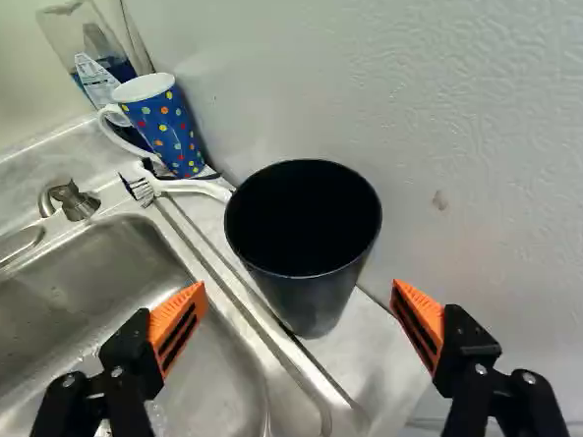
| the black cup at (x=312, y=294) camera depth | 12.3 cm |
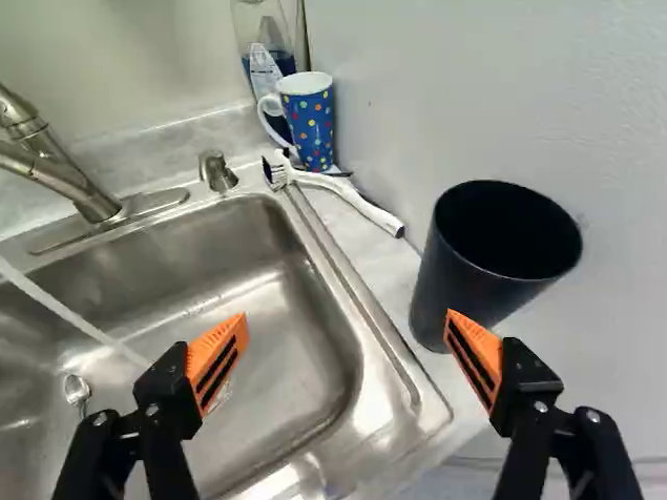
| the spot at (x=397, y=449) camera depth | 22.0 cm |
